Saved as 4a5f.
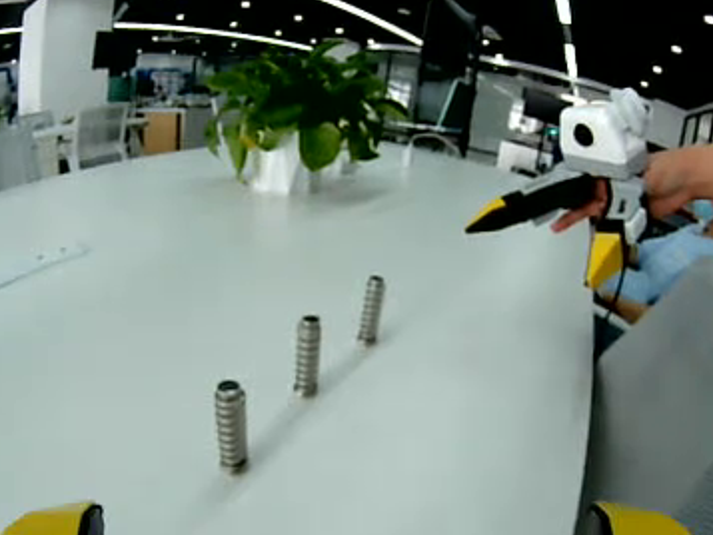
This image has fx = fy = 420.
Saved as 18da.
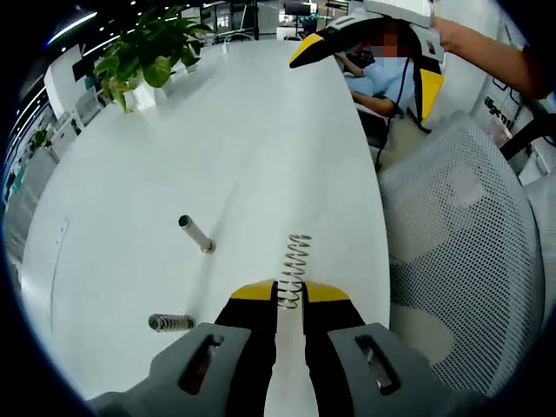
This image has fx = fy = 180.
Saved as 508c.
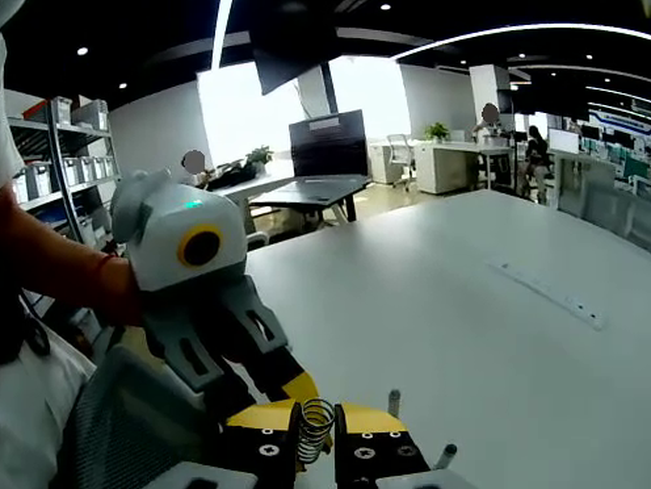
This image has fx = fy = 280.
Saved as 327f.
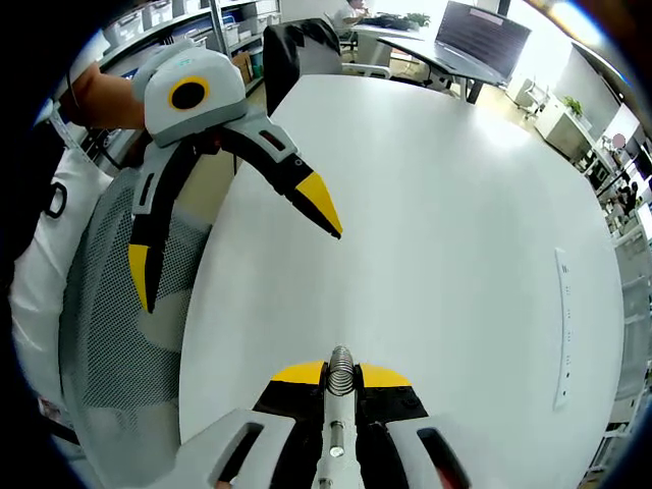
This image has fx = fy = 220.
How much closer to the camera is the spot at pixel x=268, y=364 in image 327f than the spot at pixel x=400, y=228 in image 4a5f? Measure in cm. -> 47.2 centimeters
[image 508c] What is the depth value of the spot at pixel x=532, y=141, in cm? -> roughly 308.8 centimeters
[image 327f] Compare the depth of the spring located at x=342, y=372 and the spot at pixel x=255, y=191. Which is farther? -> the spot at pixel x=255, y=191
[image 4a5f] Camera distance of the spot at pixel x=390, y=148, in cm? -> roughly 174.5 centimeters
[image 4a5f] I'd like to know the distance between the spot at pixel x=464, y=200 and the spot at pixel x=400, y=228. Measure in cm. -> roughly 37.0 centimeters
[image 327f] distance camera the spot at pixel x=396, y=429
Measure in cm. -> roughly 5.0 centimeters
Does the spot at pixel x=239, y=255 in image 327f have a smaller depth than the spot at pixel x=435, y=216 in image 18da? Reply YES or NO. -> NO
